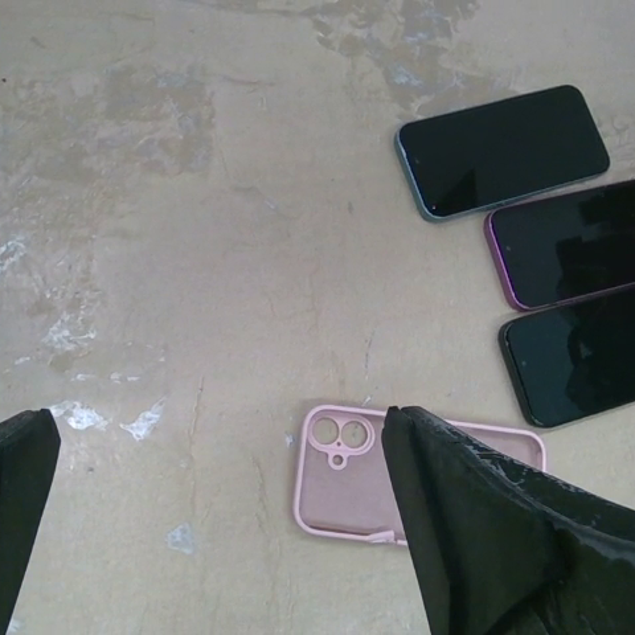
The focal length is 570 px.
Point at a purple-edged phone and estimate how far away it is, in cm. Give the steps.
Pixel: (581, 244)
Edge pixels: (579, 191), (606, 291)
Apparent size = √((606 − 579)² + (291 − 191)²) = 104 px
Real size ≈ 7.0 cm
Distance from the camera = focal length × real size ÷ apparent size = 570 × 7.0 ÷ 104 = 38.4 cm
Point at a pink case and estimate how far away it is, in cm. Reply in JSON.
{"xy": [344, 506], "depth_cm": 33.8}
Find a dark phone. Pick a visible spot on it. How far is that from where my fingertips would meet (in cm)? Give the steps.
Where the fingertips would meet: at (223, 419), depth ≈ 14.8 cm
Dark phone: at (491, 152), depth ≈ 38.3 cm
Forward = object depth − fingertip depth = 38.3 − 14.8 = 23.5 cm
Right of the fingertips ≈ 16.9 cm
Down from the fingertips ≈ -14.0 cm
Distance = √(forward² + right² + down²) = √(23.5² + 16.9² + (-14.0)²) = 32.2 cm
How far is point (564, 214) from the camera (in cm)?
37.9
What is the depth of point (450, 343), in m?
0.364
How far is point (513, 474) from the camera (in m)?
0.095
